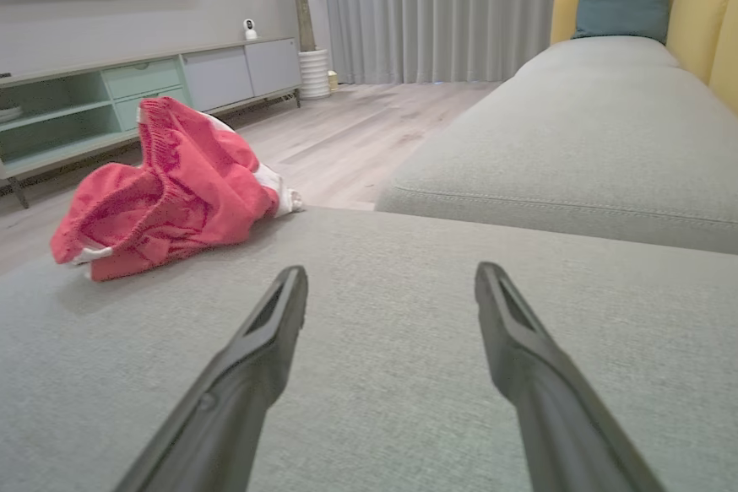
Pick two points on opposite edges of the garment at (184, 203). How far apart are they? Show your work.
Actual span ≈ 16.2 cm
Edge pixels: (132, 274), (237, 133)
Span in the image = sqrt((237 - 132)^2 + (274 - 133)^2) = 176 px
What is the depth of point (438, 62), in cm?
362.5
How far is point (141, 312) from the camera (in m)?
0.304
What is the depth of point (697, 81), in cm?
103.8
